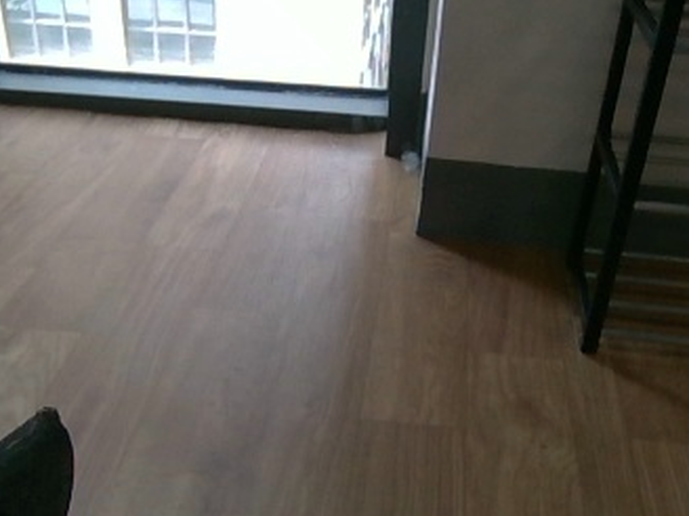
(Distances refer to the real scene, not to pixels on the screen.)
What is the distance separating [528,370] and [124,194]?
616 millimetres

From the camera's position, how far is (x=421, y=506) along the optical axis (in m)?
0.715

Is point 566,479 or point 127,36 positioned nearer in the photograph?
point 566,479

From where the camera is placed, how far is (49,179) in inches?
47.28

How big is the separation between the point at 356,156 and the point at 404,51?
0.572 ft

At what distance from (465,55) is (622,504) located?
0.511m

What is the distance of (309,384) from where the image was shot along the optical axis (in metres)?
0.840

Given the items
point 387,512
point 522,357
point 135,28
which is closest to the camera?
point 387,512

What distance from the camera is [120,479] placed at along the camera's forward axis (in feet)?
2.383

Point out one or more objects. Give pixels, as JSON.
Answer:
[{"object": "rack", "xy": [645, 61]}]

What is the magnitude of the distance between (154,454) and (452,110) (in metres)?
0.521

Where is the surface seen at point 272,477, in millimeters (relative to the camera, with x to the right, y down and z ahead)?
(-64, 193, 736)

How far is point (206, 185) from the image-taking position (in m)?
1.206

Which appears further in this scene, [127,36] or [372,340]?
[127,36]

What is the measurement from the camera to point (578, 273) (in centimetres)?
100.2

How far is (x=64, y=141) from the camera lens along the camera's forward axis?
131.0 centimetres

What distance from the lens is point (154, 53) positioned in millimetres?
1513

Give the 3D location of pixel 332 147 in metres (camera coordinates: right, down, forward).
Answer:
(-0.019, -0.173, 1.324)
